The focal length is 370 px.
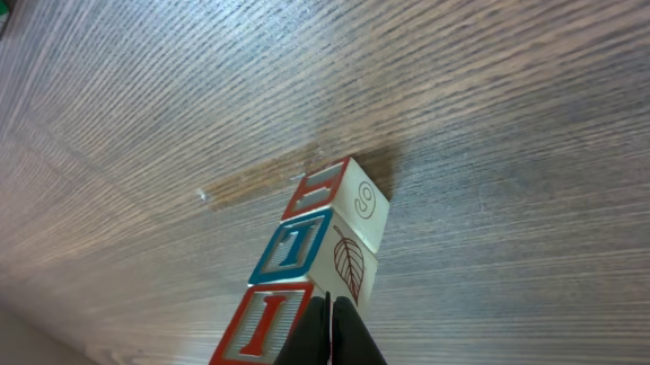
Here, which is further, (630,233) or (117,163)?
(117,163)

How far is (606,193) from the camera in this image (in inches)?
4.99

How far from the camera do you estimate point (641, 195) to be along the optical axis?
123 millimetres

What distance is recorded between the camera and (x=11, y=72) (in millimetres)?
187

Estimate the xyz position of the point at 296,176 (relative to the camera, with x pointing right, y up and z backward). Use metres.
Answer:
(-0.013, 0.003, -0.172)

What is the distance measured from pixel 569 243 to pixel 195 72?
16.8 centimetres

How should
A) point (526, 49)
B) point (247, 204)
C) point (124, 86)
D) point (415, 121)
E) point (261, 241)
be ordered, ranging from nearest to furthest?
point (526, 49) < point (415, 121) < point (124, 86) < point (247, 204) < point (261, 241)

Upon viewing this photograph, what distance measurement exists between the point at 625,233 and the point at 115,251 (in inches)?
13.18

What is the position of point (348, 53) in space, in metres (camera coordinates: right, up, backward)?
(0.008, 0.044, -0.123)

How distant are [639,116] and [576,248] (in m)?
0.063

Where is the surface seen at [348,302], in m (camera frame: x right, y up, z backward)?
(0.006, -0.028, -0.087)

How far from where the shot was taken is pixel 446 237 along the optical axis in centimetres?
16.8

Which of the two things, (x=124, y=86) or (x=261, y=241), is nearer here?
(x=124, y=86)

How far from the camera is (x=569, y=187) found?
0.428 ft

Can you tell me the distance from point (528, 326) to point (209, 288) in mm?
226

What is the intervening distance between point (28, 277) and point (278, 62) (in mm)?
485

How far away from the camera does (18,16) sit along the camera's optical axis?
0.159 meters

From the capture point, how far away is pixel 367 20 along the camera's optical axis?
114 millimetres

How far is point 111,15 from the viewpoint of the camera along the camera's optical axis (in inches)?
5.66

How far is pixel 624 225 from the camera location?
133 mm

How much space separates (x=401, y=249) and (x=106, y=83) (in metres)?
0.162

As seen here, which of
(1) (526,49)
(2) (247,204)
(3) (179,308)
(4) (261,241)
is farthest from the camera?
(3) (179,308)
